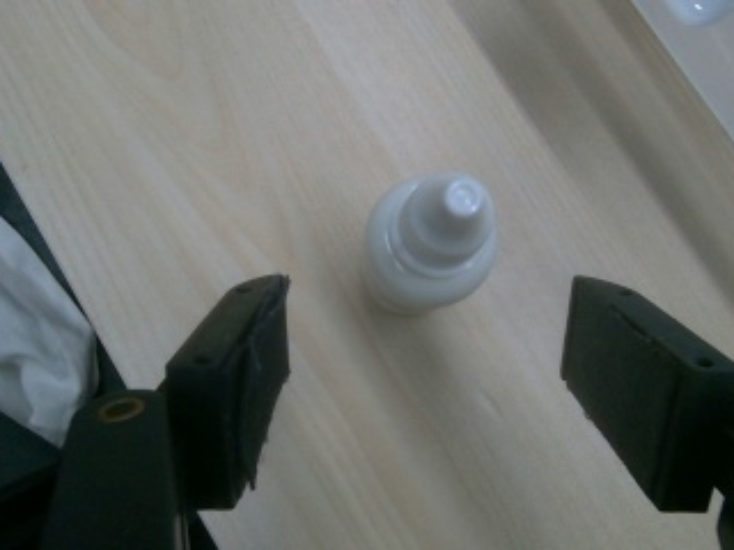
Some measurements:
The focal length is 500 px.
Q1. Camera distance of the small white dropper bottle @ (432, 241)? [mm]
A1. About 88 mm from the camera.

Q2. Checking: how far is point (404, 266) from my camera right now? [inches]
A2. Maybe 4.1 in.

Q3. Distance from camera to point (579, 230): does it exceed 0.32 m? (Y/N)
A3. N

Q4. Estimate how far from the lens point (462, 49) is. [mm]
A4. That's 170 mm.

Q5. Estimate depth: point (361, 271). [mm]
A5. About 160 mm.

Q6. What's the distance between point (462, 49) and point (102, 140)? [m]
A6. About 0.124 m.

